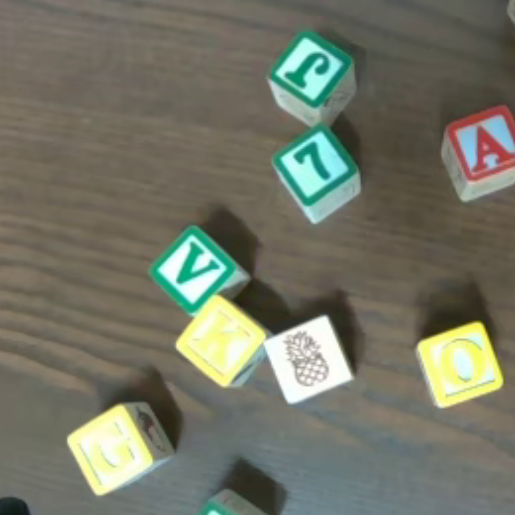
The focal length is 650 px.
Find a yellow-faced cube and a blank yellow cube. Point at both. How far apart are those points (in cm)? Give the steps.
Yellow-faced cube: pixel (456, 355), depth: about 27.5 cm
Blank yellow cube: pixel (121, 446), depth: about 28.0 cm
Offset across the image: about 15.0 cm
Depth offset = 28.0 - 27.5 = 0.5 cm
Total distance = sqrt(offset across the image^2 + depth offset^2) = sqrt(15.0^2 + 0.5^2) = 15.0 cm
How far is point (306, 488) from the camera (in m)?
0.302
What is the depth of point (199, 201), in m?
0.324
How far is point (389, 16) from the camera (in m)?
0.328
